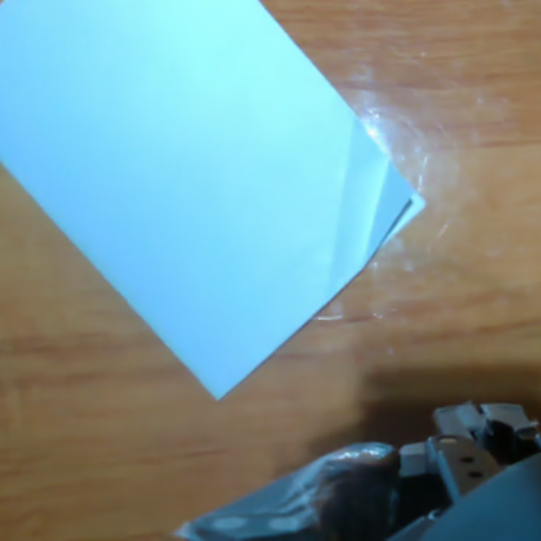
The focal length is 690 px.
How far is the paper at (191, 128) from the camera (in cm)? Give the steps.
Real size ≈ 15.1 cm
Edges: (70, 237), (290, 40)
Apparent size = √((290 - 70)² + (237 - 40)²) = 295 px
Distance from the camera = focal length · real size / apparent size = 690 · 15.1 / 295 = 35.3 cm
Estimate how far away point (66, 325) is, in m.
0.359
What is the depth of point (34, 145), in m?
0.358
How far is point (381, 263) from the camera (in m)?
0.356
